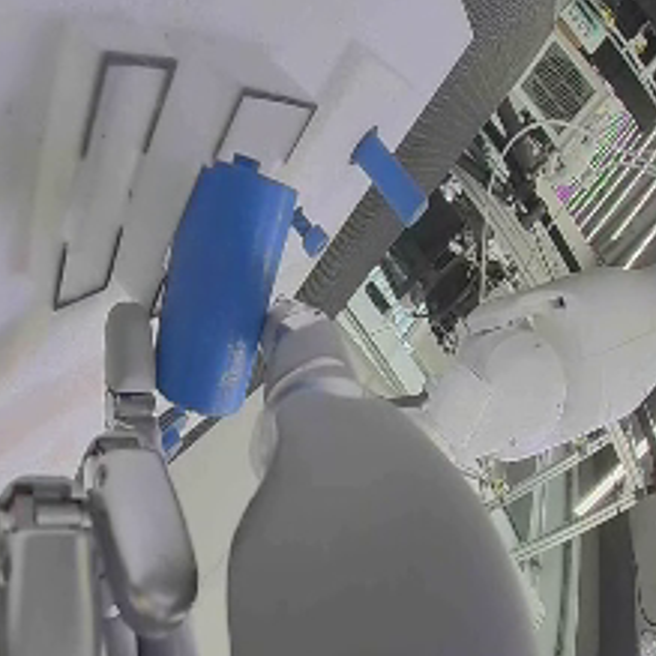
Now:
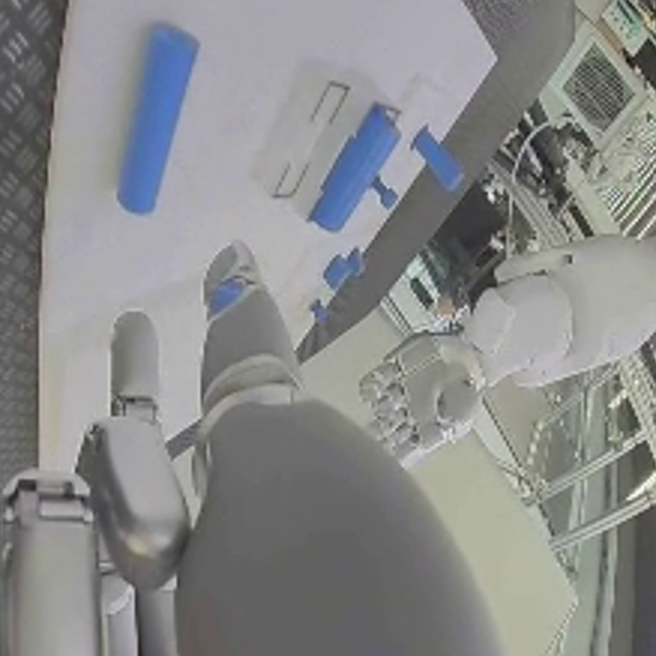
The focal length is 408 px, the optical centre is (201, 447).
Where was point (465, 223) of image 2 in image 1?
[424, 227]
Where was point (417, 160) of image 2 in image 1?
[364, 175]
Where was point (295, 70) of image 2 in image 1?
[38, 46]
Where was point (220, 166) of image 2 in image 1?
out of view
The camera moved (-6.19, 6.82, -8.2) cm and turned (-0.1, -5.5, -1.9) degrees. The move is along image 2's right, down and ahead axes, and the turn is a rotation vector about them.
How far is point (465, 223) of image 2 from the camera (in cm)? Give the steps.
In image 1: (424, 227)
Lens distortion: too large to triangulate
Estimated depth ≈ 136.7 cm
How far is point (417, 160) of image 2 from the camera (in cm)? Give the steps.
In image 1: (364, 175)
Lens distortion: too large to triangulate
Estimated depth ≈ 29.5 cm
